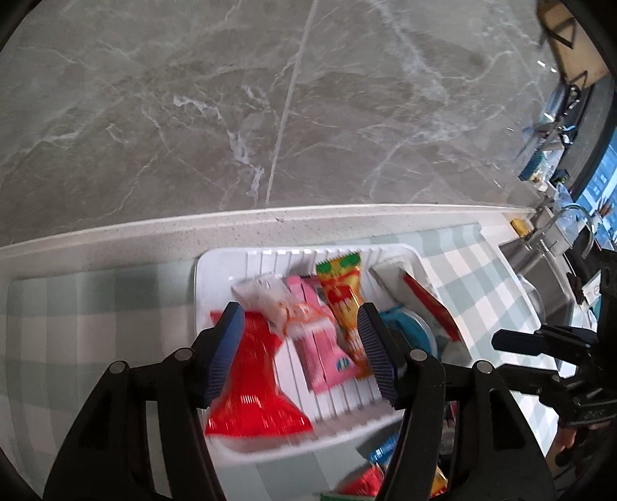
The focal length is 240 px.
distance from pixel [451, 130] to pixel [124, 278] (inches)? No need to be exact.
Approximately 16 inches.
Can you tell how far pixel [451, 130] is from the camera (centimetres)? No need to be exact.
Its depth is about 23 centimetres.
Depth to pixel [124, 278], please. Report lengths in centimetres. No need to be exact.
Around 20 centimetres.
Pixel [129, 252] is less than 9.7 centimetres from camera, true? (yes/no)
No.
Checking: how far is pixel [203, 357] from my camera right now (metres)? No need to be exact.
Its depth is about 0.07 metres.
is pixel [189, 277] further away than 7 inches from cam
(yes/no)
Yes.
